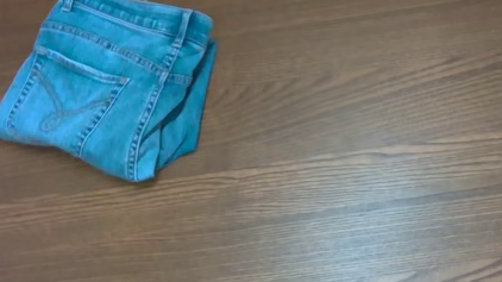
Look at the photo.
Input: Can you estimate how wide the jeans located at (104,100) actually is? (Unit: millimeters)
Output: 230
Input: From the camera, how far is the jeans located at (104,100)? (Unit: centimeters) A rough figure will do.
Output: 48
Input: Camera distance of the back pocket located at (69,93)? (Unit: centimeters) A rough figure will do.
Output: 49
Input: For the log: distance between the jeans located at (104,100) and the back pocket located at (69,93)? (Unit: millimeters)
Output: 54
